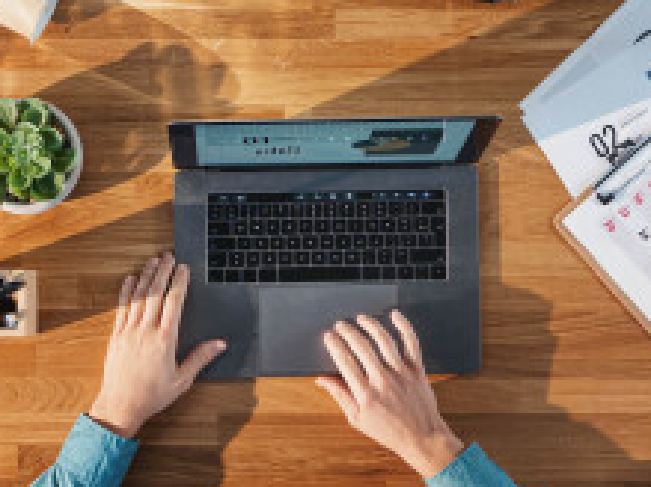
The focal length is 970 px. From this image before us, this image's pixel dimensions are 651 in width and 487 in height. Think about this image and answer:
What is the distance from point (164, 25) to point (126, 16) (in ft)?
0.18

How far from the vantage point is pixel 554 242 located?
4.48 ft

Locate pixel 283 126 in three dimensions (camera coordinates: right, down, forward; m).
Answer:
(-0.05, -0.15, 1.25)

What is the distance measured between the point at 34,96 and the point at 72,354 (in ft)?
1.22

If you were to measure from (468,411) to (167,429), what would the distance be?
43 centimetres

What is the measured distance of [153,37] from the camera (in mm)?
1397

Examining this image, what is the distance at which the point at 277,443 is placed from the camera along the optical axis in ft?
4.44

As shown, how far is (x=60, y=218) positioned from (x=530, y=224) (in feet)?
2.18

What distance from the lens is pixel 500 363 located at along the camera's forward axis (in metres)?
1.36

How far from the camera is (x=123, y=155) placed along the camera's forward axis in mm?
1389

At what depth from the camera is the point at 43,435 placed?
137 cm

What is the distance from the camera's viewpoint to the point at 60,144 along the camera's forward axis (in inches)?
51.1

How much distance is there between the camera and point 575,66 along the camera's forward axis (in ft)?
4.52

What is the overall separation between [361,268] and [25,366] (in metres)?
0.50

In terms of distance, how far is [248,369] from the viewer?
1353 mm

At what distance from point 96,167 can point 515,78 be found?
0.61 meters

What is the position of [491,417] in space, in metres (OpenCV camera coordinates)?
(0.24, 0.25, 1.35)

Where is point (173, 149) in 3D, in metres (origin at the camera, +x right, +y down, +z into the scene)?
(-0.21, -0.13, 1.34)
